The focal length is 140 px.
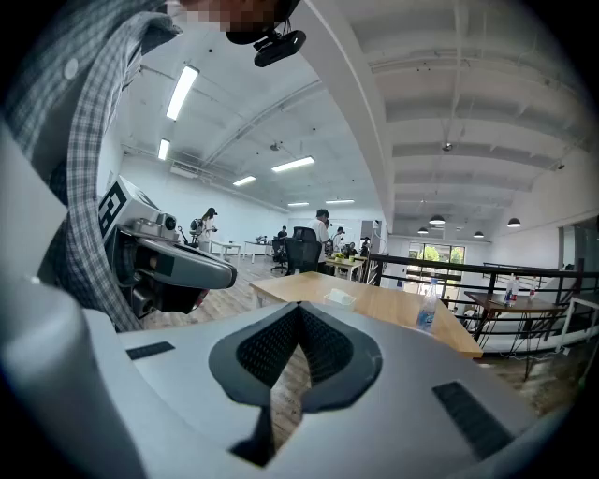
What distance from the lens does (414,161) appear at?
115.18 inches

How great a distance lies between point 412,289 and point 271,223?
7785 mm

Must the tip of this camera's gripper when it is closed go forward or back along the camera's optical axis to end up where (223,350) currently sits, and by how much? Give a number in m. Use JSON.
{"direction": "back", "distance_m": 0.063}

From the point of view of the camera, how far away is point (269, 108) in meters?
1.94

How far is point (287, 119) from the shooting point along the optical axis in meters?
2.42

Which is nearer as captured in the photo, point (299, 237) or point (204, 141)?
point (299, 237)

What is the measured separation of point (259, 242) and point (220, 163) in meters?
3.27

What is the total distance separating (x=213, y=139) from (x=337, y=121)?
3.02 m

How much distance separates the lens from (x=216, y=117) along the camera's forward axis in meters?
2.15

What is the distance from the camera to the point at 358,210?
5.64 metres

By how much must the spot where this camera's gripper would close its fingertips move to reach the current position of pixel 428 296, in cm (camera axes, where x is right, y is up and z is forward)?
(49.5, -17.3, 31.5)

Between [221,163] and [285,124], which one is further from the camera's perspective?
[221,163]

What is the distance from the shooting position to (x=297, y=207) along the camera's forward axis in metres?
6.27

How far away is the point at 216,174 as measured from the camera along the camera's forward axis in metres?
4.50

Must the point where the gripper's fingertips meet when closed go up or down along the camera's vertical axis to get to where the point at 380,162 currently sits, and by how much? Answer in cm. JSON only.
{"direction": "up", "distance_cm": 96.5}

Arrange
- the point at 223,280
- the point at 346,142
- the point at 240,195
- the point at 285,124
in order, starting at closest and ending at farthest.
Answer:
the point at 223,280 < the point at 285,124 < the point at 346,142 < the point at 240,195

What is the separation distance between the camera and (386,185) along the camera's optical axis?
2069 millimetres

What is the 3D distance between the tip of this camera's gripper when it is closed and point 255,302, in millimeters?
851

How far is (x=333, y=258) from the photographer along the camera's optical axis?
2.71 metres

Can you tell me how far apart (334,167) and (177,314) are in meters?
5.00

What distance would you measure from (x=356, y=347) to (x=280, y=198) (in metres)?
6.89

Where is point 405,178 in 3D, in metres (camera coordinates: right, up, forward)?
(3.280, 1.890, 3.739)

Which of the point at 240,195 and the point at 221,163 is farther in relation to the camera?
the point at 240,195

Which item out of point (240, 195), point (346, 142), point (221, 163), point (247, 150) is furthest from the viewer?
point (240, 195)

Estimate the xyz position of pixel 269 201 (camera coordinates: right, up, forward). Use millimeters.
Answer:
(-1511, 1666, 6343)

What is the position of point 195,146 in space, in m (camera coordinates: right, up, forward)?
(-3.030, 2.597, 3.068)

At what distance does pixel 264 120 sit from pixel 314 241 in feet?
8.45
